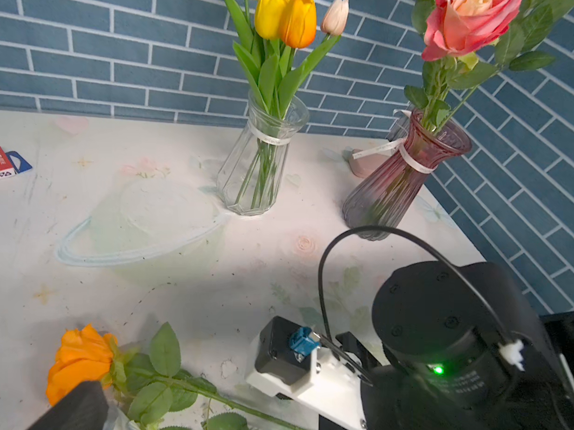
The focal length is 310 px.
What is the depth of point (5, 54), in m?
0.483
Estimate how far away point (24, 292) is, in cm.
35.1
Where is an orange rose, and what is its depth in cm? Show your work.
Position in the image: (79, 359)
Edge pixels: (55, 358), (103, 377)
Size in the image = sqrt((103 - 55)^2 + (377 - 358)^2) = 52 px
Actual size: about 4.5 cm
Depth = focal length * actual size / size in the image = 310 * 4.5 / 52 = 26.8 cm
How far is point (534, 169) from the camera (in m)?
0.635
